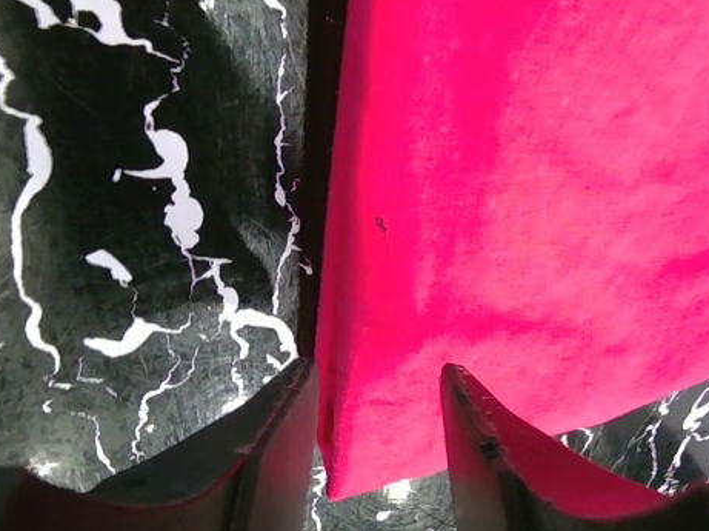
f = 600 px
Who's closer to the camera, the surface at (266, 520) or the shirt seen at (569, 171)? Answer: surface at (266, 520)
